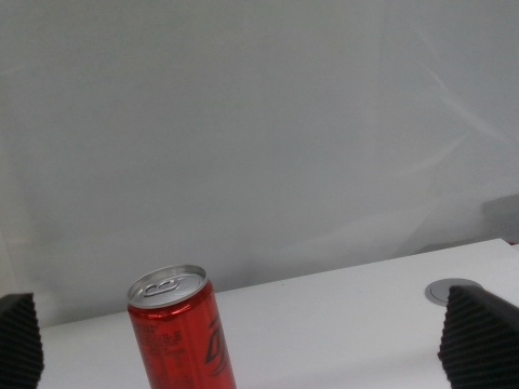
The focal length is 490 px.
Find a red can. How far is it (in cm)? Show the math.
Location: (172, 300)
Edges: (137, 342), (219, 323)
Apparent size = √((219 - 137)² + (342 - 323)²) = 84 px
True size ≈ 5.3 cm
Depth = focal length · true size / apparent size = 490 · 5.3 / 84 = 30.9 cm
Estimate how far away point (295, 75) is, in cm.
56.6
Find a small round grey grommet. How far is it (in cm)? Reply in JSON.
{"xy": [438, 287], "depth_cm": 52.7}
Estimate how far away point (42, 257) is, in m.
0.611
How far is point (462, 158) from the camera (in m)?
0.615
